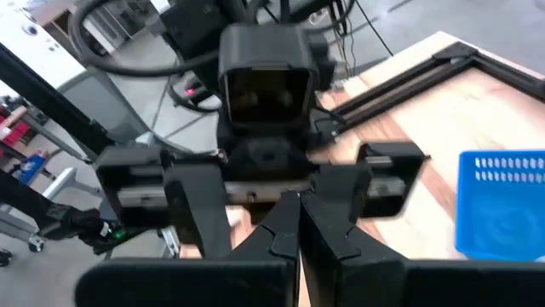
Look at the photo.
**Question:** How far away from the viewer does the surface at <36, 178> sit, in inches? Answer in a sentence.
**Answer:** In camera coordinates, the surface at <36, 178> has a depth of 131.2 inches.

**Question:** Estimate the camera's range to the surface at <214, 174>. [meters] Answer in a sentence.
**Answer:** The distance from the camera to the surface at <214, 174> is 0.139 meters.

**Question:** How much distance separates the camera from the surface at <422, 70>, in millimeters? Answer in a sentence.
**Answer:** Relative to the camera, the surface at <422, 70> sits at a depth of 599 millimeters.

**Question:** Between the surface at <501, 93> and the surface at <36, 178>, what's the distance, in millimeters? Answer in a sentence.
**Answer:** The actual distance between the surface at <501, 93> and the surface at <36, 178> is close to 4360 millimeters.

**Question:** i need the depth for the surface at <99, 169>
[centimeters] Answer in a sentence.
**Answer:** The camera sees the surface at <99, 169> at a depth of 14.2 centimeters.

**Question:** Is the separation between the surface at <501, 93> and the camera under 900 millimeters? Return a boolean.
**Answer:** true

